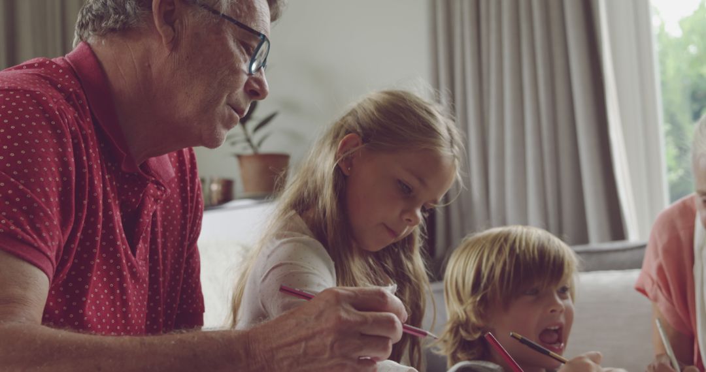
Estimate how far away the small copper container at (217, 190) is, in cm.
414.5
